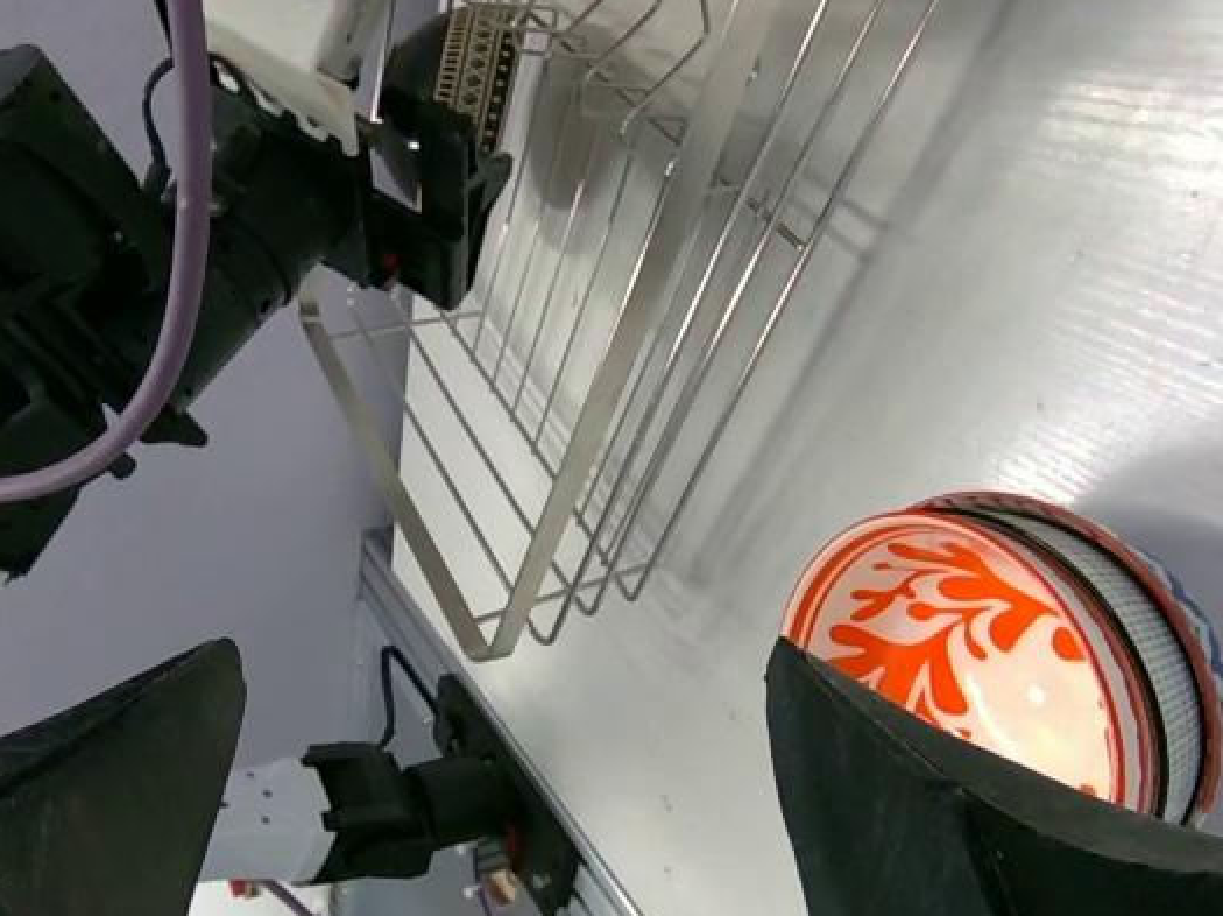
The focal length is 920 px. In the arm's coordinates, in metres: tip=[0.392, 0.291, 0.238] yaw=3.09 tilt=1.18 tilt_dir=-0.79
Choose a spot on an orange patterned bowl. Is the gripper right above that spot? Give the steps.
Orange patterned bowl: pixel (995, 670)
Spot straight below the gripper: (1044, 565)
Gap right in the image ≈ -0.034 m
Gap up in the image ≈ -0.043 m
Image right, in the arm's axes = (cos(yaw), sin(yaw)) = (cos(3.09), sin(3.09)) = (-0.999, 0.052)
Image up, in the arm's axes = (-sin(yaw), cos(yaw)) = (-0.052, -0.999)
Move = gap right × image right + gap up × image up = -0.034 × (-0.999, 0.052) + (-0.043) × (-0.052, -0.999) = (0.036, 0.041) m
Target = tip + move = (0.392, 0.291) + (0.036, 0.041) = (0.428, 0.332) m
Length of the move = √(0.036² + 0.041²) = 0.055 m
Lined up (within 0.02 m)? 0.055 ≥ 0.02, so no
